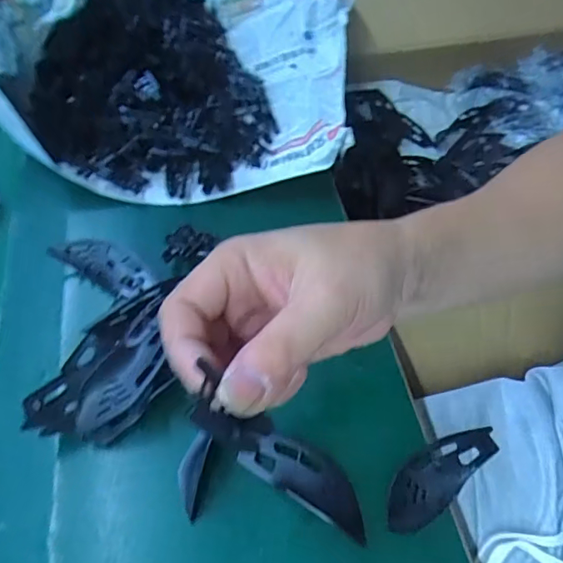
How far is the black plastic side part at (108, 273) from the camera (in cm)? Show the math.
Opposite edges: (47, 249), (156, 282)
True size ≈ 9.3 cm
Size in the image = sqrt((156 - 47)^2 + (282 - 249)^2) = 114 px
Focal length ≈ 500 px
Depth = focal length * true size / size in the image = 500 * 9.3 / 114 = 40.8 cm
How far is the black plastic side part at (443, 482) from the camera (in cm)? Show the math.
Opposite edges: (486, 426), (391, 532)
True size ≈ 9.3 cm
Size in the image = sqrt((486 - 391)^2 + (532 - 426)^2) = 142 px
Depth = focal length * true size / size in the image = 500 * 9.3 / 142 = 32.7 cm
